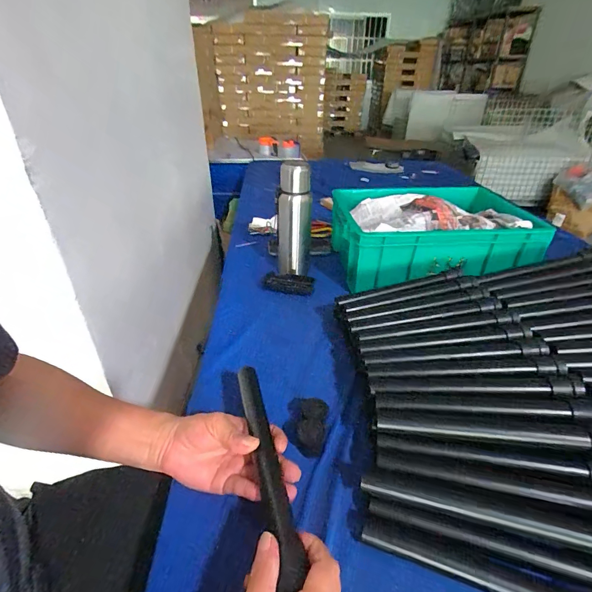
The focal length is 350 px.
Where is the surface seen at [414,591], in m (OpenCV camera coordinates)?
(0.107, 0.265, 0.318)

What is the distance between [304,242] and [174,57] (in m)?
0.781

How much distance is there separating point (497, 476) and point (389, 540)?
0.130 metres

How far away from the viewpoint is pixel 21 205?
590 millimetres

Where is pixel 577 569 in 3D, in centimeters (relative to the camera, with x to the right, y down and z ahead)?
(25.2, 24.5, 31.7)

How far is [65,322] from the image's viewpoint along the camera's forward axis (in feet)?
2.261

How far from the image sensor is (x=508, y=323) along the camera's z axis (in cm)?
52.8

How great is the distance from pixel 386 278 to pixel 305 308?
0.609 ft

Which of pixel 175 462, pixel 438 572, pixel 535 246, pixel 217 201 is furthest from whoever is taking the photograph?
pixel 217 201

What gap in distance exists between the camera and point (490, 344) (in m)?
0.500

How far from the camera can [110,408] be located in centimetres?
40.6

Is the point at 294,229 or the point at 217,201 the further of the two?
the point at 217,201

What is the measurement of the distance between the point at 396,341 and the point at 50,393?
0.441 m

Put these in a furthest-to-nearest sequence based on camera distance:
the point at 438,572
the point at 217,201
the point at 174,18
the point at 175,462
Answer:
the point at 217,201
the point at 174,18
the point at 175,462
the point at 438,572

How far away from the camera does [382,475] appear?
1.259 feet

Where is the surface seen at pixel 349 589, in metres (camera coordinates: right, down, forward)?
(0.049, 0.267, 0.322)

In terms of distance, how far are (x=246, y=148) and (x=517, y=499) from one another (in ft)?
6.401

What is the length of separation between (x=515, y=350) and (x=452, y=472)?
20.4 cm

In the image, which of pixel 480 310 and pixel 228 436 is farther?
pixel 480 310

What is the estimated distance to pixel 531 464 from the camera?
1.238ft

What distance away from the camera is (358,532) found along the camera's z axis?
0.355m

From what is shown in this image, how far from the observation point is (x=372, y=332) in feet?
1.790

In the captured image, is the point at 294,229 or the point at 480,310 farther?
the point at 294,229
